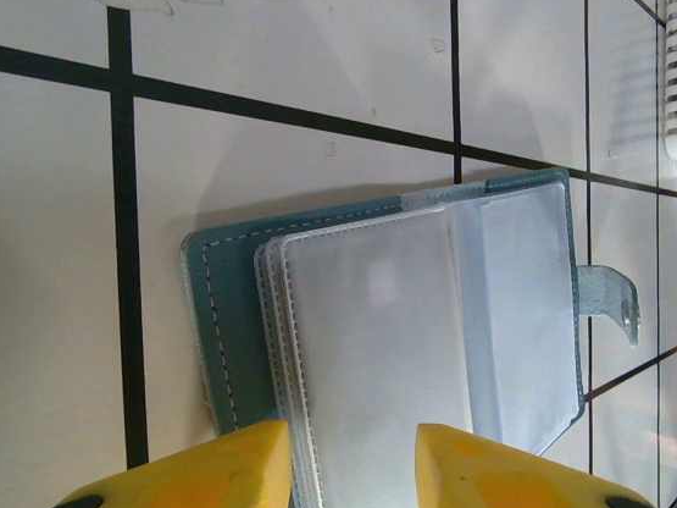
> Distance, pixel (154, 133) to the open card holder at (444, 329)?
8.4 cm
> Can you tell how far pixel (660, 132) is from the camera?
28.3 cm
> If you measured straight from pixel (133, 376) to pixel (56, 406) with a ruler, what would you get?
1.3 cm
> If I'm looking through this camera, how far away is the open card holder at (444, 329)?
12.7 cm
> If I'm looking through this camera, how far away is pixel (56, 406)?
7.8 cm
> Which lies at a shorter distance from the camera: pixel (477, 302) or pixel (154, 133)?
pixel (154, 133)
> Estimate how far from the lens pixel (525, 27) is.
17.9 cm
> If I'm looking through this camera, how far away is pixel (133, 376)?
8.6 cm
